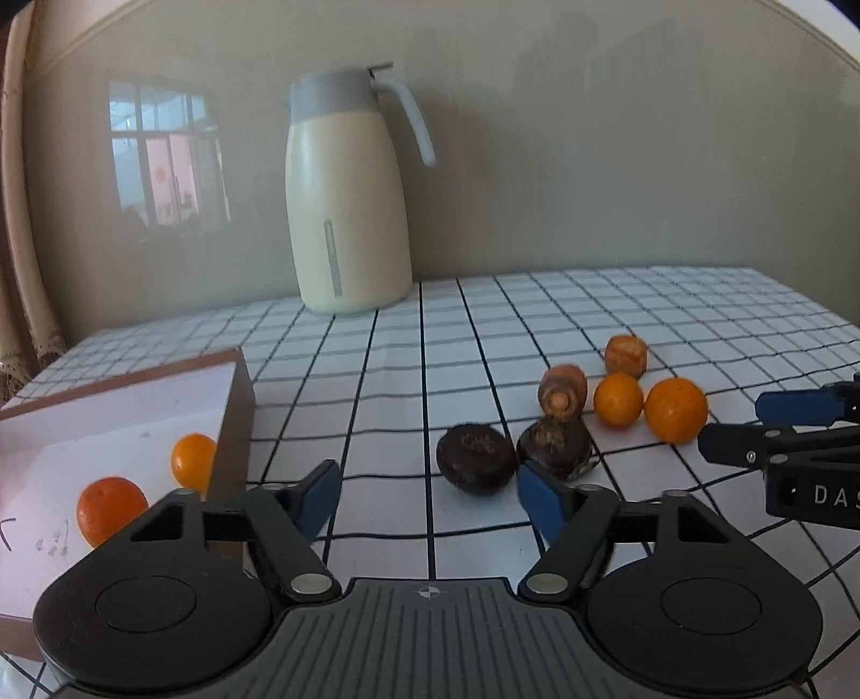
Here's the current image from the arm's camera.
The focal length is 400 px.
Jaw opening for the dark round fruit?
About 39 millimeters across.
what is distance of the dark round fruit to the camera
Approximately 180 millimeters.
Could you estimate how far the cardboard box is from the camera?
Depth: 211 millimeters.
